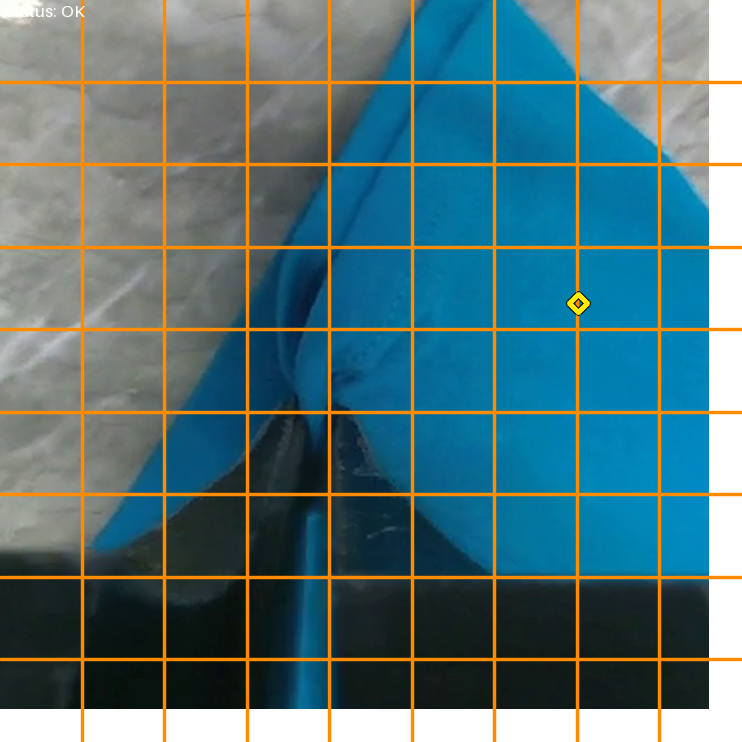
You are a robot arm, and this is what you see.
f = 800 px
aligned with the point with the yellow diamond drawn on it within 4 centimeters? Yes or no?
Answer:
no
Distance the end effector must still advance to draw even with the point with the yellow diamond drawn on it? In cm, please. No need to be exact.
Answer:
About 4 centimeters.
